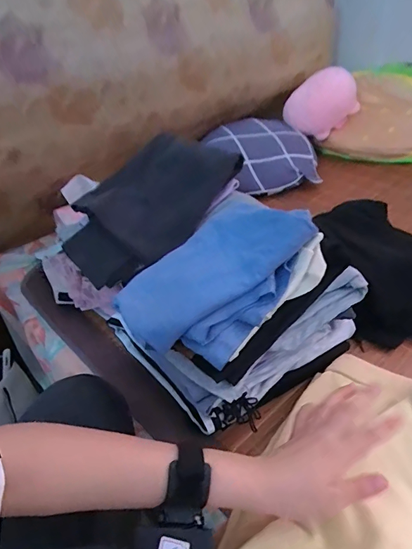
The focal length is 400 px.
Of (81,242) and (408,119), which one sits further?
(408,119)

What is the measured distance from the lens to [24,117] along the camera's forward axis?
68.6 centimetres

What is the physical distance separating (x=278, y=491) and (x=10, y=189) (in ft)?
2.319

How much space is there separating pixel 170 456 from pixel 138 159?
507 mm

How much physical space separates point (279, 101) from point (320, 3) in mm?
280

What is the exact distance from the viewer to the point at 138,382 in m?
0.566

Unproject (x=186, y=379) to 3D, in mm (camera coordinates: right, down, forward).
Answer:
(-22, 119, 455)

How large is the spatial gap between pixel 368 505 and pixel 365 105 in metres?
1.019

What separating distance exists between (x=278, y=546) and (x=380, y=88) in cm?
115.5

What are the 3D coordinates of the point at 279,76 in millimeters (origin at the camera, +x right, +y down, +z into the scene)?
(207, -556, 1144)

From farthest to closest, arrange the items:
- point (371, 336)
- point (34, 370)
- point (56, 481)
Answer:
point (34, 370) → point (371, 336) → point (56, 481)

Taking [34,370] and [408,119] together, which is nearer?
[34,370]

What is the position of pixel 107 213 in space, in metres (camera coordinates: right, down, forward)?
(-0.154, -0.095, 0.640)

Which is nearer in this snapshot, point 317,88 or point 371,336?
point 371,336

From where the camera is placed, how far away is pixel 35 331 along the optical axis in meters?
0.672

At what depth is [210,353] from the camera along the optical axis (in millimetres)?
422

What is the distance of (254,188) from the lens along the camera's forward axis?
94.3cm

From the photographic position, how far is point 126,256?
0.609m

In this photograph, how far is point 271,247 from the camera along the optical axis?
18.21 inches

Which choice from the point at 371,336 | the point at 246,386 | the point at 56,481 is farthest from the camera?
the point at 371,336

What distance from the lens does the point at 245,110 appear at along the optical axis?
1.109 metres

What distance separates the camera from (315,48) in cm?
118.5

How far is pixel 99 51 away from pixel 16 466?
70.3 centimetres
